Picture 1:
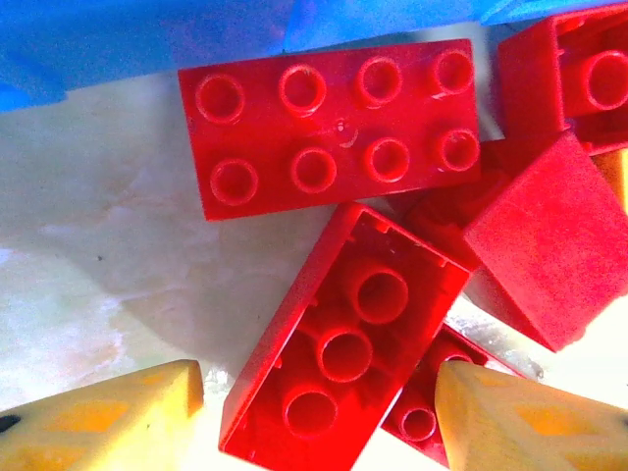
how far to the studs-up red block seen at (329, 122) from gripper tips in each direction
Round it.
0in right; 2in up; 0in forward
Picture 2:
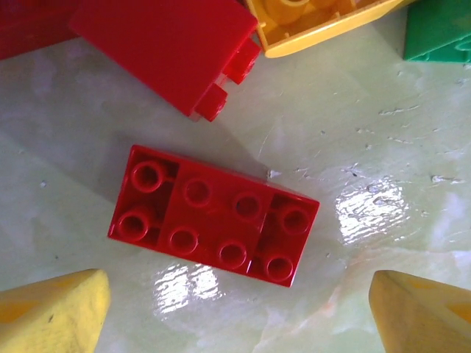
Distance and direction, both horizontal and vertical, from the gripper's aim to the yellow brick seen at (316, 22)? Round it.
1in right; 3in up
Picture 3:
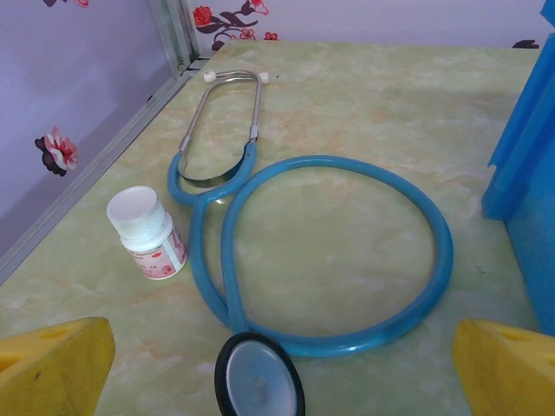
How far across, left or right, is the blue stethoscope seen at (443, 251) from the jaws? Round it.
4in right
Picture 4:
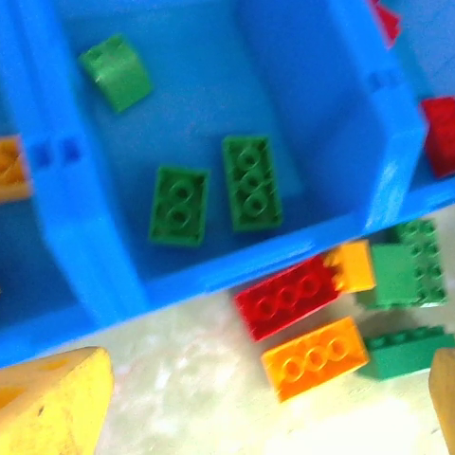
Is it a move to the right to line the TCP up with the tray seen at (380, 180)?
Yes
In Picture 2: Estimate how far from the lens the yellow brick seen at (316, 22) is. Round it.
3in
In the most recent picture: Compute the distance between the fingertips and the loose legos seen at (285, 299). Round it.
6in
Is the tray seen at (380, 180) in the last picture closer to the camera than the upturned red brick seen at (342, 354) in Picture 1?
No
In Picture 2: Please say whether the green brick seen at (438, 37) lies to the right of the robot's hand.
Yes
